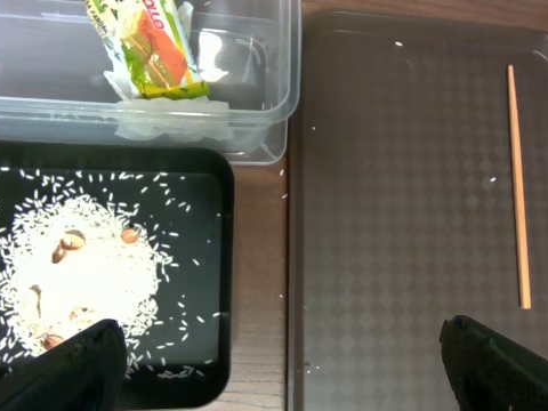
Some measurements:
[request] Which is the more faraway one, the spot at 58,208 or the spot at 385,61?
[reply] the spot at 385,61
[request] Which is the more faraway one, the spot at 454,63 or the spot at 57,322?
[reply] the spot at 454,63
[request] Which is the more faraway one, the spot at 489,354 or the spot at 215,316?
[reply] the spot at 215,316
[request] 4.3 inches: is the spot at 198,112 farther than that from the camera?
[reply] yes
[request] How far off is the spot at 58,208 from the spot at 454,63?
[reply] 15.4 inches
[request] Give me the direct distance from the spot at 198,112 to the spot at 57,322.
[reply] 7.7 inches
